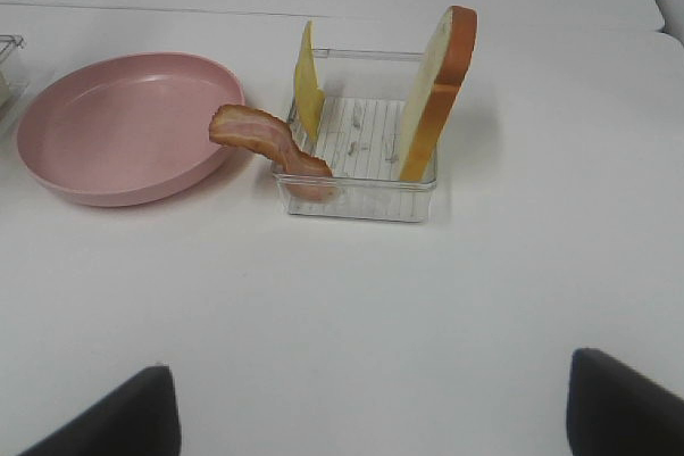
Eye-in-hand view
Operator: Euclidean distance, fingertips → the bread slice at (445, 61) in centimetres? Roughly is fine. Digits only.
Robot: 34
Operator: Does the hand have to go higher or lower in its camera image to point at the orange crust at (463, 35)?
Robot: up
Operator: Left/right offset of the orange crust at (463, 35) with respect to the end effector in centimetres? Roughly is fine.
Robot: 8 right
